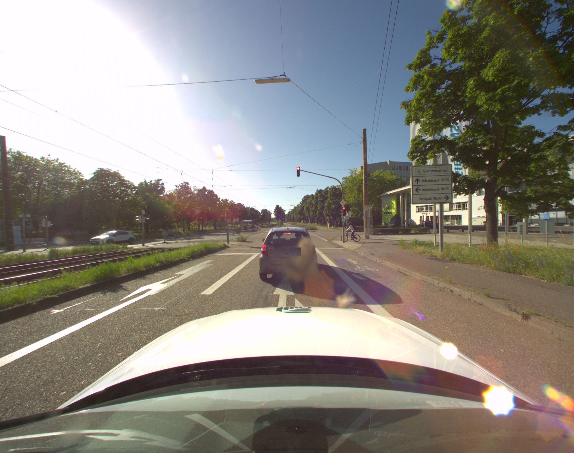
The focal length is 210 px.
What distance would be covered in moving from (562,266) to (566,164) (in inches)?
239

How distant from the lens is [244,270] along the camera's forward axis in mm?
7477

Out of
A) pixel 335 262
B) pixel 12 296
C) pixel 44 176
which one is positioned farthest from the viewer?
pixel 44 176

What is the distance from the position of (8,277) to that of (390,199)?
53808mm

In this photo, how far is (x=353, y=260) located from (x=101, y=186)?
45965 millimetres

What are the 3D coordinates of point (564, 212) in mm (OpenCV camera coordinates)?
(11456, -512, 8996)

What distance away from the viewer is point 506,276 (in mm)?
5863

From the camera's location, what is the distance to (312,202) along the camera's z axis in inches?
3136

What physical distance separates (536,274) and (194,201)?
60719 mm

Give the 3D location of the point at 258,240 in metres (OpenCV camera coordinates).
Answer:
(-3.46, 1.66, 23.07)

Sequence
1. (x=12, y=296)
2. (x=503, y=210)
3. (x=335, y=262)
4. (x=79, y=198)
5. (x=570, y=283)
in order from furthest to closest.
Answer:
(x=79, y=198), (x=503, y=210), (x=335, y=262), (x=570, y=283), (x=12, y=296)

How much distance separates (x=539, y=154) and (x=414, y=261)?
6635 mm

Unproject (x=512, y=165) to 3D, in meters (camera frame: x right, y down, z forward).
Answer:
(9.65, -2.58, 9.35)

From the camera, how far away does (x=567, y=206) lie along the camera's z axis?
29.9 ft

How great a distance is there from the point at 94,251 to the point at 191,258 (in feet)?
28.5

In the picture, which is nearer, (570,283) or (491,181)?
(570,283)

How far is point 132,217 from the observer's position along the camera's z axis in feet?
126

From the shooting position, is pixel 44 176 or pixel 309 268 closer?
pixel 309 268

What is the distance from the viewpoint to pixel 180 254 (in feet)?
32.9

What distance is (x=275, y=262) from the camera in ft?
19.2

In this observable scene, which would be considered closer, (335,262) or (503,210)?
(335,262)

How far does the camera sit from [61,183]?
42.3 metres

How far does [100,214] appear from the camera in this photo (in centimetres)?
3541
